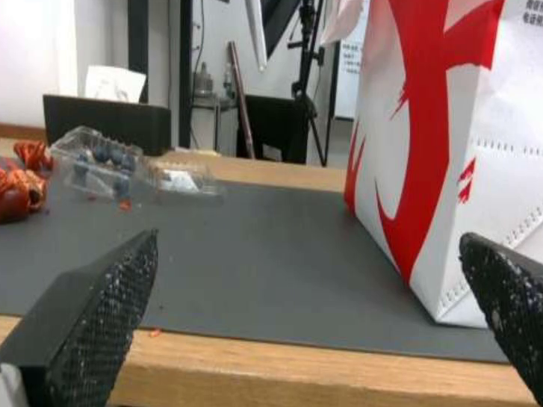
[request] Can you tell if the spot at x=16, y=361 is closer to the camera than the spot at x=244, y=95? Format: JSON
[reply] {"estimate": true}
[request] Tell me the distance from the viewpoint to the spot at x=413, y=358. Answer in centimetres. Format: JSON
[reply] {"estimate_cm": 20.6}
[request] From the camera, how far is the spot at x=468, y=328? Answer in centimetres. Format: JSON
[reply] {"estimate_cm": 23.6}
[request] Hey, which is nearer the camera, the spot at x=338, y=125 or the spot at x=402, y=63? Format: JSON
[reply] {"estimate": "spot at x=402, y=63"}
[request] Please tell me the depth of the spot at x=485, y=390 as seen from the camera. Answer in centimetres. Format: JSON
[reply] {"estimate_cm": 18.4}
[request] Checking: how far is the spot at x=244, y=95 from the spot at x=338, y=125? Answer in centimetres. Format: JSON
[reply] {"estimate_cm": 72.1}
